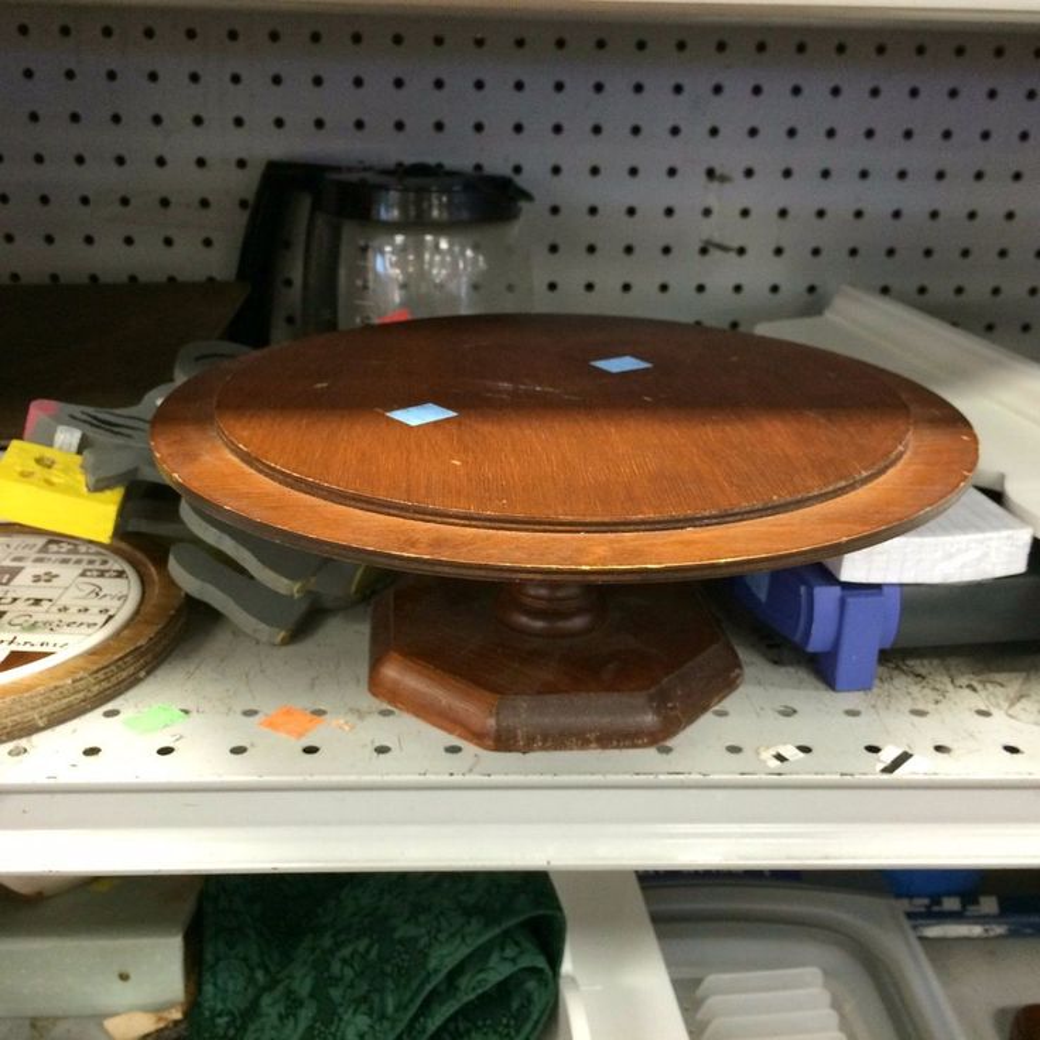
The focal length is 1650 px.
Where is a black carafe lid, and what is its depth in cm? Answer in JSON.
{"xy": [420, 197], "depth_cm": 88.3}
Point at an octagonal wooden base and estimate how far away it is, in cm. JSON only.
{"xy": [550, 663], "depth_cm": 72.2}
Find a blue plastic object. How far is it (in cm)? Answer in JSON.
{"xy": [825, 619], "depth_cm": 73.1}
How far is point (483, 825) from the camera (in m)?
0.681
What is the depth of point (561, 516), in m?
0.612
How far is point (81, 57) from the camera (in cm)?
98.9
